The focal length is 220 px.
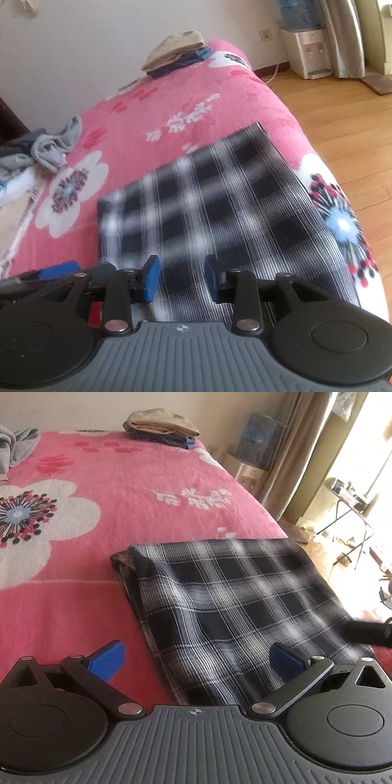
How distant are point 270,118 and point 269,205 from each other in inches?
6.56

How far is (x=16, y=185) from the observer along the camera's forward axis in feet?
1.426

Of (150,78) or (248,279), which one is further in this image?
(150,78)

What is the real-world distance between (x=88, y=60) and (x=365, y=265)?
173.5 centimetres

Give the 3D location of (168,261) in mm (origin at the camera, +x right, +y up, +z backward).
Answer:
(-28, -65, -216)

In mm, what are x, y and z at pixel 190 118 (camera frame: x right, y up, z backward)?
(-9, 140, -389)

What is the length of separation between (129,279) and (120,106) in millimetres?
681

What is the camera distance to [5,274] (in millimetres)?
346

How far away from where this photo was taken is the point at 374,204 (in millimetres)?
606

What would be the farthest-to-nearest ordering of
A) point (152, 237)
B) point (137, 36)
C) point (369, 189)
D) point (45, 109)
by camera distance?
point (45, 109), point (137, 36), point (369, 189), point (152, 237)

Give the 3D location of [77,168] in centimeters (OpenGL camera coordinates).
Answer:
(-28.6, 7.1, -48.9)

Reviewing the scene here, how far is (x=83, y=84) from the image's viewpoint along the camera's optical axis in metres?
1.367

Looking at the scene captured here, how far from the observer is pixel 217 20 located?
1.095 m

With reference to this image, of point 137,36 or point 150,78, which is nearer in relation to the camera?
point 150,78

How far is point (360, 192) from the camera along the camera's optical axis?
0.654 meters

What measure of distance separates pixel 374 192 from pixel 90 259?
87.7 cm

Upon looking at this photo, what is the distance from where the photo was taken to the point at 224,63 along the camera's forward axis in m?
0.520

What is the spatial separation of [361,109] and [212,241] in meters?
1.182

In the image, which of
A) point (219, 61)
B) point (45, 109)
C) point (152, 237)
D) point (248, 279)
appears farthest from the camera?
point (45, 109)

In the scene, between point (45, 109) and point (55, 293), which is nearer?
point (55, 293)

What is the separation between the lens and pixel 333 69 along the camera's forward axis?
3.488 feet

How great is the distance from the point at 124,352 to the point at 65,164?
2.015 ft

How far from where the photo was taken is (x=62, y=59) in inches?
46.42
